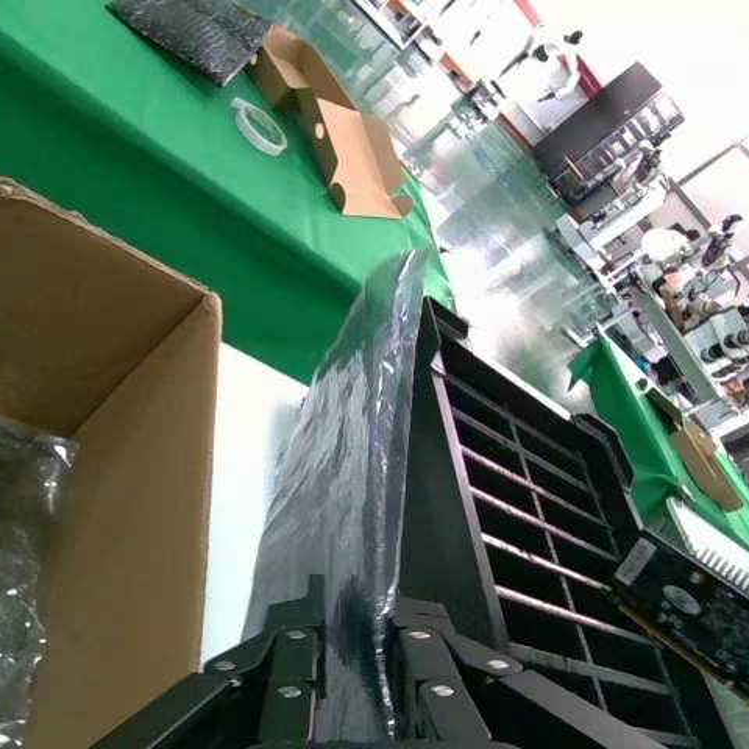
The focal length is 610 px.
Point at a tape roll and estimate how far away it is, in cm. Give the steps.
Location: (255, 124)
Endpoints: (232, 101), (281, 151)
Apparent size = √((281 − 232)² + (151 − 101)²) = 70 px
Physical size ≈ 10.1 cm
Distance from the camera = focal length × physical size ÷ apparent size = 610 × 10.1 ÷ 70 = 88.0 cm
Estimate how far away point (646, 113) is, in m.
7.078
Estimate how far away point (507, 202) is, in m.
6.377
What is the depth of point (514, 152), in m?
7.767
